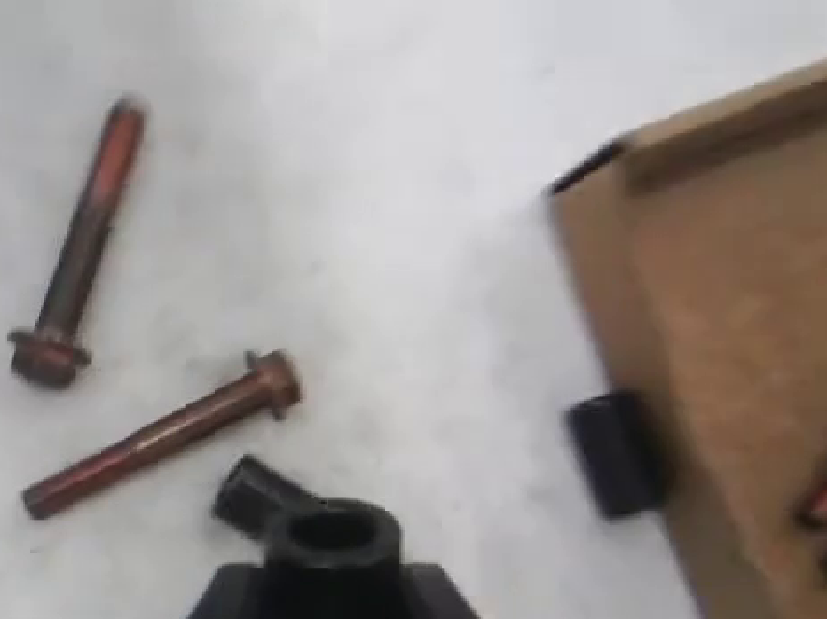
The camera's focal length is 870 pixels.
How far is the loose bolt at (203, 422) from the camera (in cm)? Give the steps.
True size ≈ 7.3 cm
Edge pixels: (44, 519), (292, 369)
Size in the image = √((292 − 44)² + (519 − 369)²) = 290 px
Depth = focal length × true size / size in the image = 870 × 7.3 / 290 = 21.9 cm
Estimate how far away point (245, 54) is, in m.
0.238
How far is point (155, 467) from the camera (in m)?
0.228
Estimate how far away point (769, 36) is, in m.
0.278
